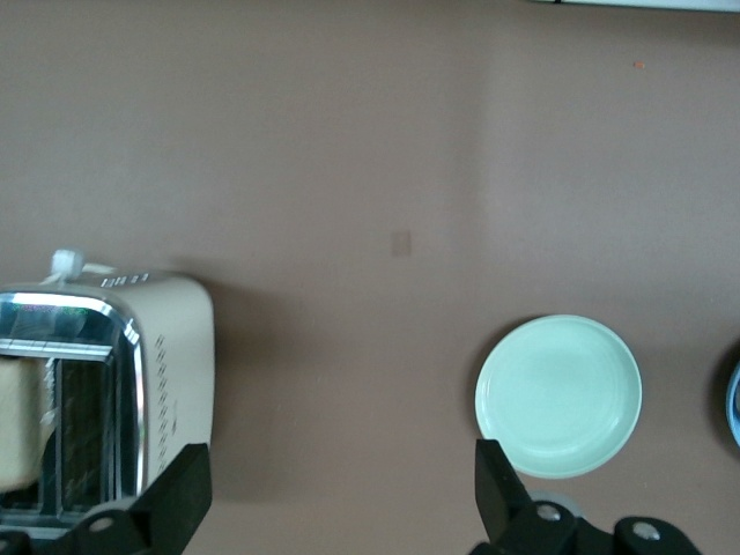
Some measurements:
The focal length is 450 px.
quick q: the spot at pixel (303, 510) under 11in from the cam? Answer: no
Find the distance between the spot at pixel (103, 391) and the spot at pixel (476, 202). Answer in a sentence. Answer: The real-world distance between the spot at pixel (103, 391) and the spot at pixel (476, 202) is approximately 16.8in.
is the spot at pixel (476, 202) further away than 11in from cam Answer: yes
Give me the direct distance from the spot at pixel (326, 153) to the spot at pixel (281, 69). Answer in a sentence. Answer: The actual distance between the spot at pixel (326, 153) and the spot at pixel (281, 69) is close to 4.3in.
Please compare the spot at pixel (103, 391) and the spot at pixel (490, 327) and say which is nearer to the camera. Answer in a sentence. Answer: The nearer to the camera, of the spot at pixel (103, 391) and the spot at pixel (490, 327), is the spot at pixel (103, 391).
